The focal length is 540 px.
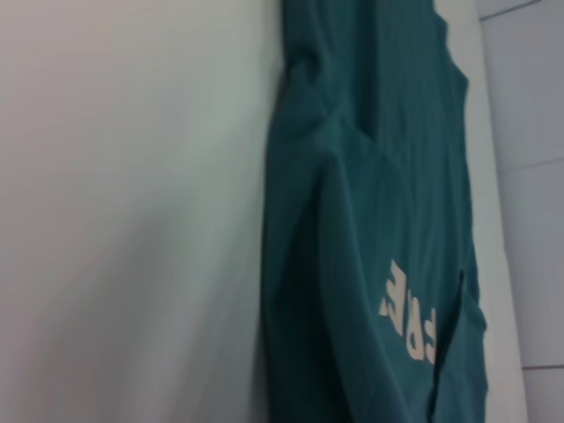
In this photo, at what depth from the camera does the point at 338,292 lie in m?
0.23

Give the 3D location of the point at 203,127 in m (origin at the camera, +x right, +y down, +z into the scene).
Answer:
(-0.029, -0.035, 0.213)

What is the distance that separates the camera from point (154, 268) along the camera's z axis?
6.88 inches

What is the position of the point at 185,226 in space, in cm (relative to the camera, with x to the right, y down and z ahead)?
(-3.3, 0.4, 19.2)

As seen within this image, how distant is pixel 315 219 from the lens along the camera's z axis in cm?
24.1

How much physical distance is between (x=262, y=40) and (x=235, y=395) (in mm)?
170

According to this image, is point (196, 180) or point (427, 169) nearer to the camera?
point (196, 180)

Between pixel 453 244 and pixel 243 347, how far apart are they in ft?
1.28

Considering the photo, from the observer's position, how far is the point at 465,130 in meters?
0.75

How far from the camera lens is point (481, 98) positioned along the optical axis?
3.298 feet

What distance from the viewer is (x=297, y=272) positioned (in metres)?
0.24

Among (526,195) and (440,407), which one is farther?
(526,195)

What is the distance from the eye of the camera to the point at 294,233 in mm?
241

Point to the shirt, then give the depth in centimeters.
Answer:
(370, 221), 32.2 centimeters

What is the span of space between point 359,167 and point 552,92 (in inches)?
35.82

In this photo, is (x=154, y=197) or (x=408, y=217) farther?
(x=408, y=217)

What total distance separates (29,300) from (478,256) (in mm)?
653

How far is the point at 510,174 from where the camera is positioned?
1.04 meters
